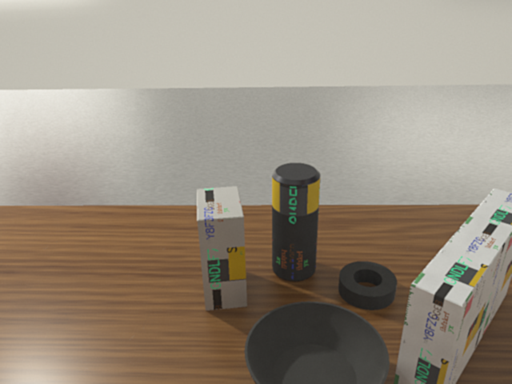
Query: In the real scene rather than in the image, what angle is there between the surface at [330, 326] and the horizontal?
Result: 53°.
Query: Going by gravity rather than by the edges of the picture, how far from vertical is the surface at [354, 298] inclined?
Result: 0°.
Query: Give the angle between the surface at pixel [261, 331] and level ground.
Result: 64°.
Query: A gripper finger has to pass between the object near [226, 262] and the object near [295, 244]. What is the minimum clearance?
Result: 37 millimetres.
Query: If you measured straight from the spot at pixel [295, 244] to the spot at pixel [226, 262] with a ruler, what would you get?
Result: 85 millimetres.
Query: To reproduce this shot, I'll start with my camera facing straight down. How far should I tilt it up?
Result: 62°.
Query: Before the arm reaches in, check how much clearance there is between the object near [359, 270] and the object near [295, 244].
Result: 32 millimetres.
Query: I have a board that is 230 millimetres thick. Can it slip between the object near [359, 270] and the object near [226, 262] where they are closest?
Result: No.
